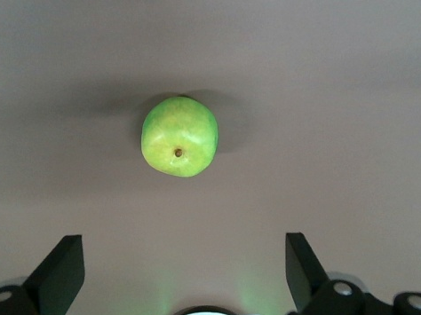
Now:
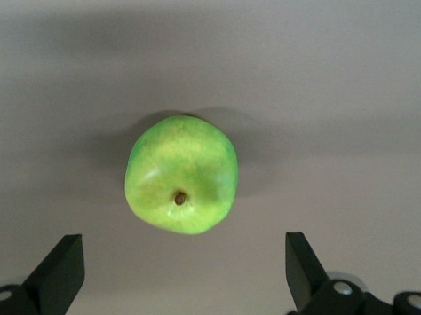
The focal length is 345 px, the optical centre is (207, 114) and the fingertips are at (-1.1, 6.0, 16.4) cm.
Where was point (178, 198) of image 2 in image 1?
[177, 152]
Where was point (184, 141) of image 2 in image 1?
[180, 115]
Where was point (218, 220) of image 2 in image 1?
[204, 167]
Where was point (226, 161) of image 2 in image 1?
[208, 127]
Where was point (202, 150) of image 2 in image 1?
[192, 121]
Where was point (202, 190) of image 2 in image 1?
[193, 147]
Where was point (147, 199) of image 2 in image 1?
[157, 153]
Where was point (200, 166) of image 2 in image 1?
[191, 132]
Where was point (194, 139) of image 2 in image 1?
[186, 114]
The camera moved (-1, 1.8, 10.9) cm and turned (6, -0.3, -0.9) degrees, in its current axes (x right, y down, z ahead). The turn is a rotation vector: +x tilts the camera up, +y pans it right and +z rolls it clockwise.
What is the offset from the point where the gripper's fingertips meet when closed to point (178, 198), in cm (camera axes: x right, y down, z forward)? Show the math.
Match in image 1: (177, 152)
Lens distortion: small
Corrected for the turn = (177, 152) rotated by (-6, 0.3, 0.9) degrees = (177, 189)
Shift in y = 189 - 198 = -9 px, too small to triangulate
Depth ≈ 22.1 cm
Right of the camera = (x - centre x) × depth / focal length = (178 - 207) × 22.1 / 345 = -1.9 cm
Down from the camera = (y - centre y) × depth / focal length = (198 - 114) × 22.1 / 345 = 5.4 cm
From the fingertips = (right, down, depth) - fingertips = (-1.9, 5.4, 22.1) - (-1.1, 6.0, 16.4) = (-0.8, -0.6, 5.7) cm
Is that point where the fingertips would close? no
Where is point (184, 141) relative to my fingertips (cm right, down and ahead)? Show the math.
Match in image 1: (180, 115)
Lens distortion: small
Corrected for the turn = (180, 115) rotated by (-6, 0.3, 0.9) degrees = (181, 151)
Shift in y = 151 - 141 = 10 px
Pixels from centre = 151 - 114 = 37 px
Depth = (focal length × move down - pixels from centre × move ahead) / shift = (345 × 1.8 - 37 × 10.9) / 10 = (621 - 403.3) / 10 = 217.7 / 10 = 21.8 cm
Right of the camera = (x - centre x) × depth / focal length = (184 - 207) × 21.8 / 345 = -1.5 cm
Down from the camera = (y - centre y) × depth / focal length = (141 - 114) × 21.8 / 345 = 1.7 cm
From the fingertips = (right, down, depth) - fingertips = (-1.5, 1.7, 21.8) - (-1.1, 6.0, 16.4) = (-0.4, -4.3, 5.4) cm
Is that point where the fingertips would close? no
